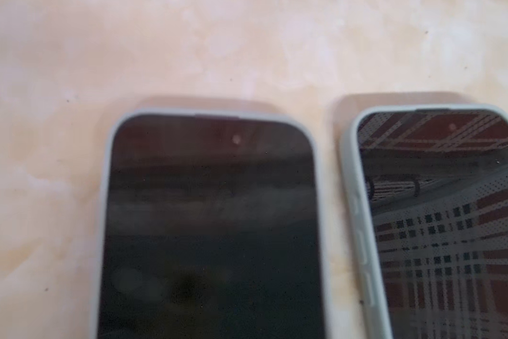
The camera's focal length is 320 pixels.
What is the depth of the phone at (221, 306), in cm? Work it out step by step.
Actual span: about 6.9 cm
Edges: (98, 306), (324, 306)
Span in the image = 324 - 98 = 226 px
Distance = focal length * actual span / span in the image = 320 * 6.9 / 226 = 9.8 cm
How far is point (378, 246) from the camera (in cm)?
11.0
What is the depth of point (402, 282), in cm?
10.9
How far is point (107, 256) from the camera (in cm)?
9.5
